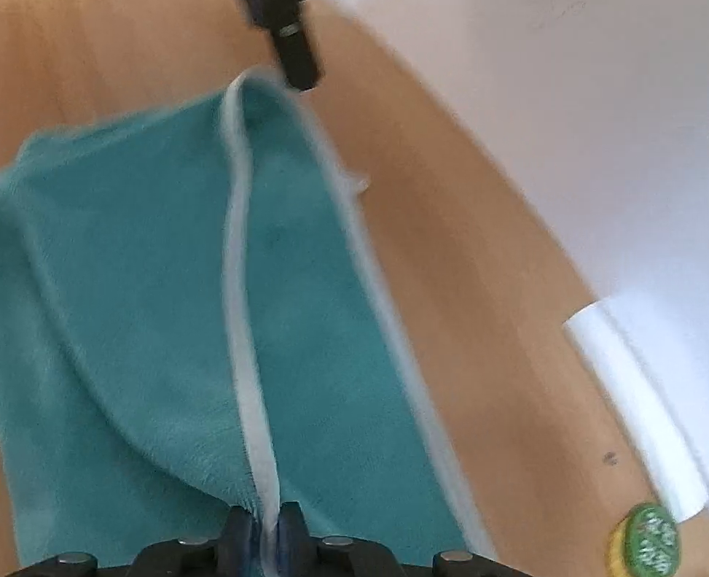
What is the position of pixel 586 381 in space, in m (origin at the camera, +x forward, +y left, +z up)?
(0.272, -0.126, -0.045)

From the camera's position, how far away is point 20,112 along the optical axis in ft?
0.981

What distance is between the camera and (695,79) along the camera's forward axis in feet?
0.681

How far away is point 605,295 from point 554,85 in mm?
121

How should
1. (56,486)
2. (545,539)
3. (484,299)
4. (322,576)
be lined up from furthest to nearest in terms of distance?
(484,299), (545,539), (56,486), (322,576)

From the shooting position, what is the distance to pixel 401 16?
36.4 centimetres

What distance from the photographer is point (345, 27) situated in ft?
1.354

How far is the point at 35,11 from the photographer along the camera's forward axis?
374mm

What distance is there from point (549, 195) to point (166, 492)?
26.4 centimetres

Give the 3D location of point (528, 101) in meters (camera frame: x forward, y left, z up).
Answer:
(0.301, -0.104, 0.113)

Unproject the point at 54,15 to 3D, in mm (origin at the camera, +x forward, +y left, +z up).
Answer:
(372, 238, 247)

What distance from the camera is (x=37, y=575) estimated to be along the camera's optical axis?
0.066m

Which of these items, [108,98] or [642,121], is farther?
[108,98]

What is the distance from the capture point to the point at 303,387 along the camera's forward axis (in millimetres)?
217

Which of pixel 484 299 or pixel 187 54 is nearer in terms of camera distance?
pixel 484 299

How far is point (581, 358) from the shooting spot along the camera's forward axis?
279 millimetres

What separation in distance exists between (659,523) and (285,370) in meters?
0.201

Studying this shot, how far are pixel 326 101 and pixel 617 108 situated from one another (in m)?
0.185

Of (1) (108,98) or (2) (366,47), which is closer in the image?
(1) (108,98)

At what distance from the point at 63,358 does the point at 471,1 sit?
12.03 inches

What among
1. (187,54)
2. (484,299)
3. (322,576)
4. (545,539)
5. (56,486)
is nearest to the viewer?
(322,576)

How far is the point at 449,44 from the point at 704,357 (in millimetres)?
244

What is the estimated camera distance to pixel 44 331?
174mm
